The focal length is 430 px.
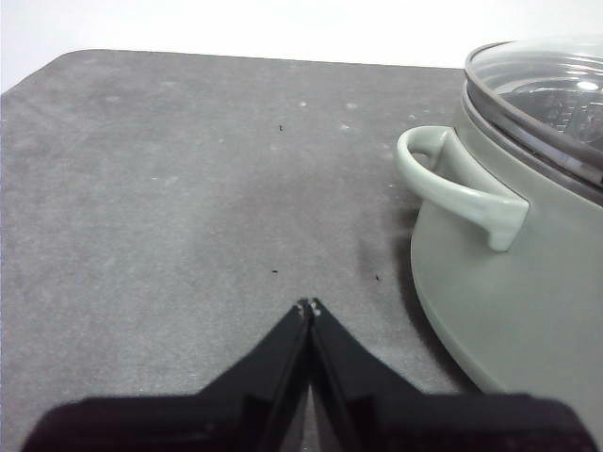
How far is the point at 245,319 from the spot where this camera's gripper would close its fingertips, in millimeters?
138

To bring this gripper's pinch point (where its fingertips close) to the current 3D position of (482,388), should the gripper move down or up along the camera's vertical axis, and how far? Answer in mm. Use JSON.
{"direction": "down", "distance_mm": 52}

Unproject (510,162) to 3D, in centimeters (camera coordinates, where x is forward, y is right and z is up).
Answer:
(17.3, 8.1, 2.6)

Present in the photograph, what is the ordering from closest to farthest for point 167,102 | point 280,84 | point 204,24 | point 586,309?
1. point 586,309
2. point 167,102
3. point 280,84
4. point 204,24

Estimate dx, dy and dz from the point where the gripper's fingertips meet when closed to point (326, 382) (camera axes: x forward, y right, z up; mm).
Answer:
(-42, 4, -6)

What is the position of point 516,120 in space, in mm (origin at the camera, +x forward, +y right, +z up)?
(169, 82, 42)

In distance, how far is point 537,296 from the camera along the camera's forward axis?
0.566 feet

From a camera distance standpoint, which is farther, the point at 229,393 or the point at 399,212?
the point at 399,212

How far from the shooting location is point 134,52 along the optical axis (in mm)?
684

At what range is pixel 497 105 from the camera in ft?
0.587

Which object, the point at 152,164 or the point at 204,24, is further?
the point at 204,24

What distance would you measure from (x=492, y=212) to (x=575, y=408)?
86 millimetres

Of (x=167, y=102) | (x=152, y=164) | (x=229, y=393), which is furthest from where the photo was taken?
(x=167, y=102)

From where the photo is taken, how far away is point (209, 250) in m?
0.312

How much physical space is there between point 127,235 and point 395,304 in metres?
0.199

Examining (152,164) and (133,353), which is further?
(152,164)

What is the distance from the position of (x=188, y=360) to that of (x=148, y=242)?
11.1 cm

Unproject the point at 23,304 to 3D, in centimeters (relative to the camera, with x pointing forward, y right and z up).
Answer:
(25.9, -17.2, -4.7)

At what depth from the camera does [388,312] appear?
0.904ft

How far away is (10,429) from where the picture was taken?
20.0 cm

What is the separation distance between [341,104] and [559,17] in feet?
1.433

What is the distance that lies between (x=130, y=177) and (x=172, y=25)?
0.401m

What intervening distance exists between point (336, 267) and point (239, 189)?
4.96 inches

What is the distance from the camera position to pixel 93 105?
0.502 meters

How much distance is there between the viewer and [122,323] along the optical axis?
0.253 meters

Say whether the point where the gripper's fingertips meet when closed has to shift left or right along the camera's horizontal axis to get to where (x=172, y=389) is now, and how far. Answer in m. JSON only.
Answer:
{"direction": "left", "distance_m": 0.070}

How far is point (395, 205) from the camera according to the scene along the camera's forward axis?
378mm
